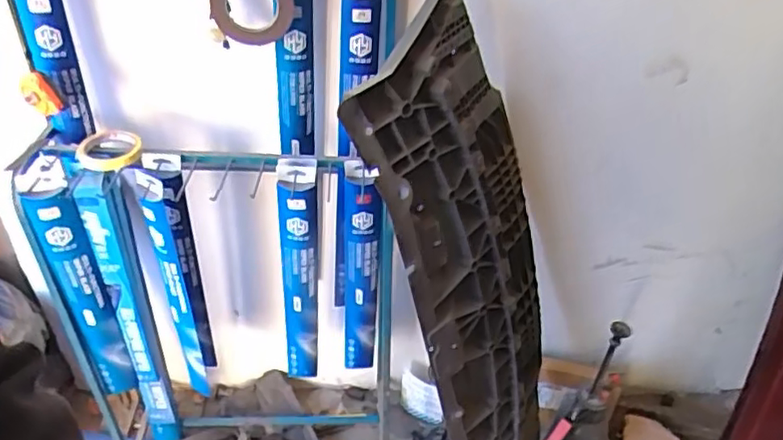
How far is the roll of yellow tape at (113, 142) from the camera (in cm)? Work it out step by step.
Opposite edges: (75, 151), (141, 151)
True span ≈ 10.7 cm
Span in pixels = 141 − 75 = 66 px
Focal length ≈ 630 px
Distance from the camera = focal length × true span ÷ span in pixels = 630 × 10.7 ÷ 66 = 102.1 cm
